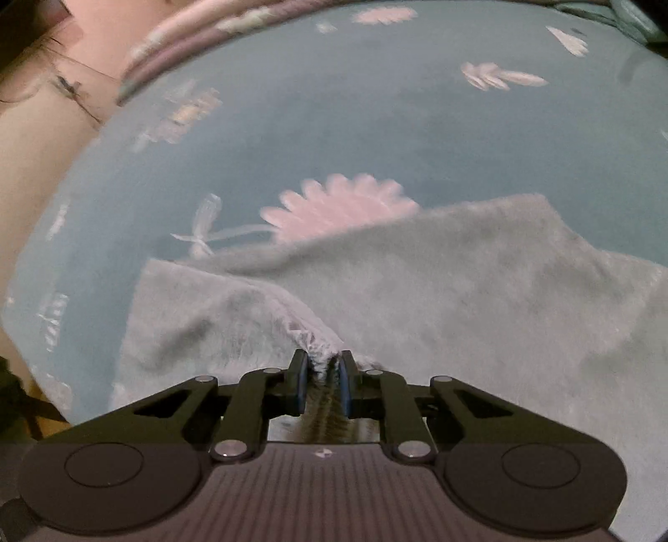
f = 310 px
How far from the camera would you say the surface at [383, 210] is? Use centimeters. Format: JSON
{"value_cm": 23.5}

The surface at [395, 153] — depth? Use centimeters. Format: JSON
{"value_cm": 26.4}

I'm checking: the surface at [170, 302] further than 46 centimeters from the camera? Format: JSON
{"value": false}

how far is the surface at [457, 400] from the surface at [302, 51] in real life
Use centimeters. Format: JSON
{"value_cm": 62.8}

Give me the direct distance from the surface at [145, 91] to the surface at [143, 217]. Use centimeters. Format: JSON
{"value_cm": 86.6}

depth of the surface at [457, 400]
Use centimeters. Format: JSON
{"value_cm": 7.6}

